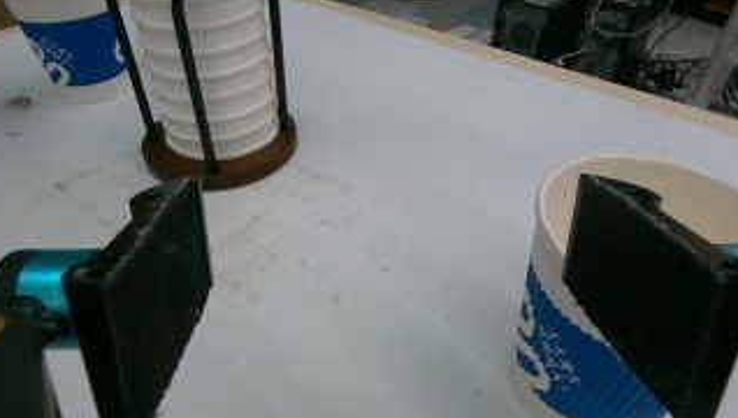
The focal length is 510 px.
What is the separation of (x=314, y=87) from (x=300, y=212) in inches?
6.68

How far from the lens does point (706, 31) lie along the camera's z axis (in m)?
2.275

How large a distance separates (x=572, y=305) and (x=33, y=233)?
0.289m

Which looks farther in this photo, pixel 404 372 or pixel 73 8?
pixel 73 8

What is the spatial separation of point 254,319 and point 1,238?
168mm

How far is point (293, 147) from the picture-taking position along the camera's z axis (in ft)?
1.153

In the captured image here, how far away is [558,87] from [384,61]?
15.6cm

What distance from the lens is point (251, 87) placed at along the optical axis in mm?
310

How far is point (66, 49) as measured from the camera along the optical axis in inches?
14.98

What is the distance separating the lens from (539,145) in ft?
1.207

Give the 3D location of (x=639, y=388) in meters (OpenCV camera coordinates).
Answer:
(0.085, 0.057, 0.159)

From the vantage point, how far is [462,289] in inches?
10.15

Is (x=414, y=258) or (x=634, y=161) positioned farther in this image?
(x=414, y=258)

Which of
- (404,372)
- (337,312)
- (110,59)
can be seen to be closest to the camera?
(404,372)

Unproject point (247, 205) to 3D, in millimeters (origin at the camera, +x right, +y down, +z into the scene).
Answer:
(-75, -2, 308)

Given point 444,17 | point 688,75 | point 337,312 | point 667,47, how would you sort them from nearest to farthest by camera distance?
point 337,312 → point 688,75 → point 667,47 → point 444,17

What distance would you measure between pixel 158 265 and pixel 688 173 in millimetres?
179

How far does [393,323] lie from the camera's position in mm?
239

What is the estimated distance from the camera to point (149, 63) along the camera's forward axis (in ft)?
0.973

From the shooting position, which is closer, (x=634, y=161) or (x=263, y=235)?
(x=634, y=161)

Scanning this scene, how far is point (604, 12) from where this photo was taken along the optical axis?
5.231 feet

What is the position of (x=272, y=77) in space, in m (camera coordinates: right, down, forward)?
(-0.065, -0.087, 0.339)

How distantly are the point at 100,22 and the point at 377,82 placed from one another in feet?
0.732
